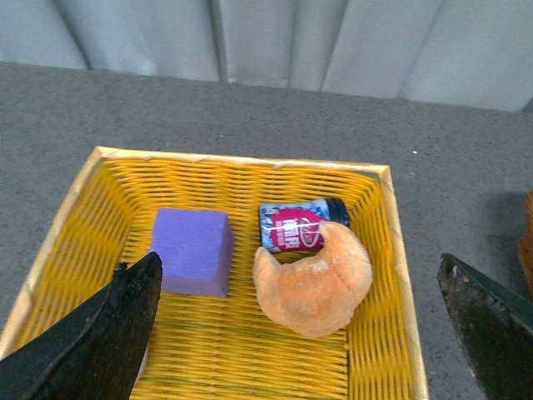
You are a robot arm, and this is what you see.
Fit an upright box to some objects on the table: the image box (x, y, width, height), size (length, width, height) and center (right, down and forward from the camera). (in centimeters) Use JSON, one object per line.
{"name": "brown object", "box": [253, 222, 119, 116], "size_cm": [8.5, 7.5, 7.3], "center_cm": [3.6, 7.3, 27.3]}

